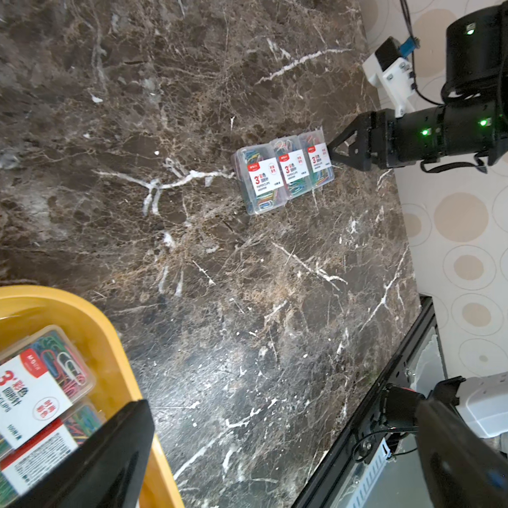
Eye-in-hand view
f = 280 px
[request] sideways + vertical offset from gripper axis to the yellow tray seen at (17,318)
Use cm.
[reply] left by 17.5 centimetres; down by 3.2 centimetres
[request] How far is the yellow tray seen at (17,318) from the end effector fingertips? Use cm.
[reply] ~19.8 centimetres
